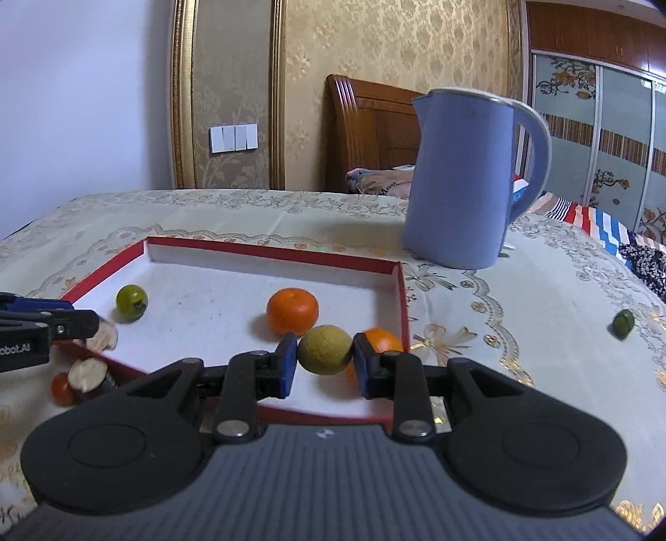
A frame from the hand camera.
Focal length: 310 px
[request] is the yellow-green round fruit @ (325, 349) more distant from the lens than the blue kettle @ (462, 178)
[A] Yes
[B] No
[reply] [B]
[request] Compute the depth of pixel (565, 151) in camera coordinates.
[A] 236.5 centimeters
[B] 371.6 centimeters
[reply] [A]
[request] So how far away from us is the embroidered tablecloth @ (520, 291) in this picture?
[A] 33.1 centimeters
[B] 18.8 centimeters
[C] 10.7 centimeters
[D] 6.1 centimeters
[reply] [A]
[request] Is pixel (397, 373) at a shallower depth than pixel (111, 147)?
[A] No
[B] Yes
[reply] [B]
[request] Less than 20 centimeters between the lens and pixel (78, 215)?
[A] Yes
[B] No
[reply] [B]
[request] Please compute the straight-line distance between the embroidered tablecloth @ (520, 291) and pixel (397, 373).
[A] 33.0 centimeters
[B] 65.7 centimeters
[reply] [A]
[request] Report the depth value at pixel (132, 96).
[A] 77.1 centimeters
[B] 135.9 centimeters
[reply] [A]
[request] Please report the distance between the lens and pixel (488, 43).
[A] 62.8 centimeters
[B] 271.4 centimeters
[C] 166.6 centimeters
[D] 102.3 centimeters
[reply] [C]
